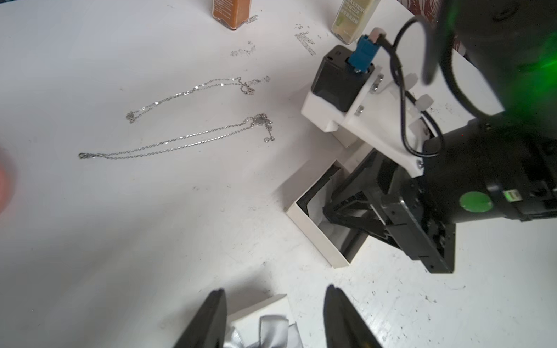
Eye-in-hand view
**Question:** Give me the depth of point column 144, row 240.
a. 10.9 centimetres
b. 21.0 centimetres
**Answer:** b.

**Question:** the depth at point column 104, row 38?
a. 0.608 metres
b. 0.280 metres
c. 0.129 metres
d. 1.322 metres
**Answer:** b.

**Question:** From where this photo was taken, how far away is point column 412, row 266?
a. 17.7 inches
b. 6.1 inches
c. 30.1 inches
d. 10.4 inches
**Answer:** d.

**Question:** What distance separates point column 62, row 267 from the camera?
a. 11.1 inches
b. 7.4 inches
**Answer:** b.

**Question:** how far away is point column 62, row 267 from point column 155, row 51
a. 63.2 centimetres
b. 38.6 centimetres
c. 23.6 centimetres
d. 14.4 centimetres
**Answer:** c.

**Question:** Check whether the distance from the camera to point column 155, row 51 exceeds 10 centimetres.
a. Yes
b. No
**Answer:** a.

